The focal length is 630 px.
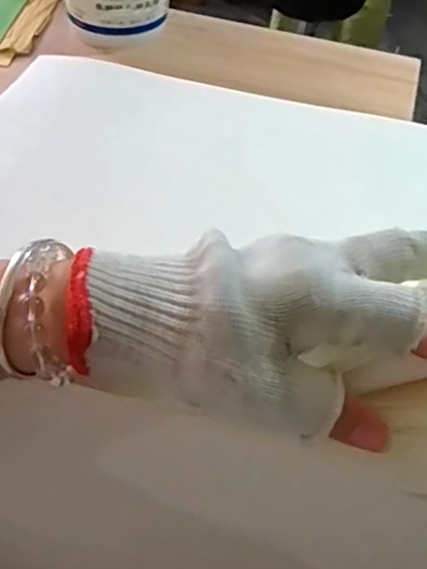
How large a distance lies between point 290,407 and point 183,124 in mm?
295

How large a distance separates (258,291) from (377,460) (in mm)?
87

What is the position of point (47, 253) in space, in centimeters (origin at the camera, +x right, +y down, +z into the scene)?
(-6.9, -1.4, 25.5)

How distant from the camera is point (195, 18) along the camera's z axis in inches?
53.19

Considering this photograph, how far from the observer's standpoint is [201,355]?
9.10 inches

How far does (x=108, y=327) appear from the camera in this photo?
0.237 metres

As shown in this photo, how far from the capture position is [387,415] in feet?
0.827

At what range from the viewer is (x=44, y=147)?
43.7cm

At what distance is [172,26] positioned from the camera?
131.4cm

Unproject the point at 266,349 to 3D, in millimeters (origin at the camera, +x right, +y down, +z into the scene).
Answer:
(19, 22, 232)

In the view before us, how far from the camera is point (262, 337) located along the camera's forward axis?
0.232 meters

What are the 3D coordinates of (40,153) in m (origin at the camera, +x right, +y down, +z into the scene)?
(-0.124, -0.095, 0.435)

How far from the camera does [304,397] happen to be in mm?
234

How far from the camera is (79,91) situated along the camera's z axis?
0.453 m
